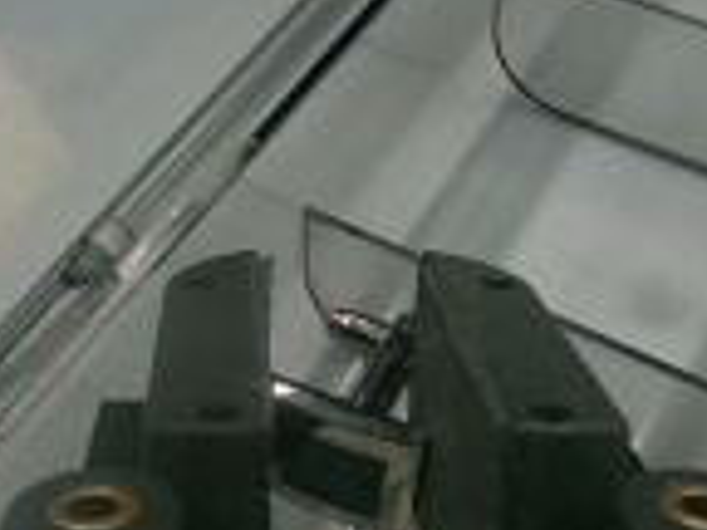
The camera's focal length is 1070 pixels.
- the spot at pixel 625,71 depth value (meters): 0.177
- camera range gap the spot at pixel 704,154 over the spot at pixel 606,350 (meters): 0.024
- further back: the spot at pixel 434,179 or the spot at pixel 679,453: spot at pixel 434,179
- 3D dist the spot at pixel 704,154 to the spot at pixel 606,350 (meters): 0.043
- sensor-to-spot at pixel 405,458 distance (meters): 0.098
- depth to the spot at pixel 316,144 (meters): 0.171
